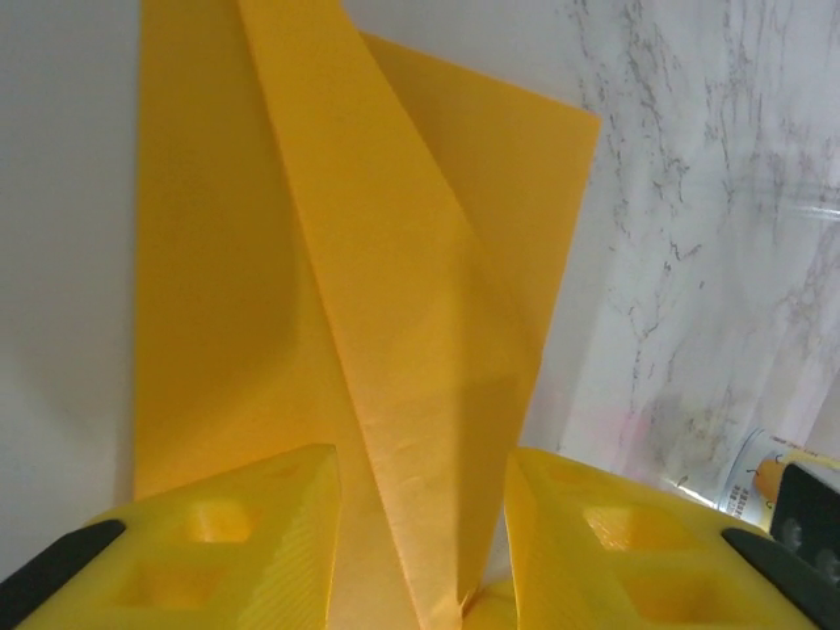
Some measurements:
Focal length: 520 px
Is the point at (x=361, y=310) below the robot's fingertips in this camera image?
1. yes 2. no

2

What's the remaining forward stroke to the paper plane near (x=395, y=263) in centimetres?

2.0 cm

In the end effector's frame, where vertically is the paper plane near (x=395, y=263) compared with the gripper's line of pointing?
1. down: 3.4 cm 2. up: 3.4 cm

2

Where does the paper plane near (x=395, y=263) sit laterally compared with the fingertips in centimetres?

left: 0.6 cm

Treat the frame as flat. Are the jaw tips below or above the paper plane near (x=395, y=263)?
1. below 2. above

1

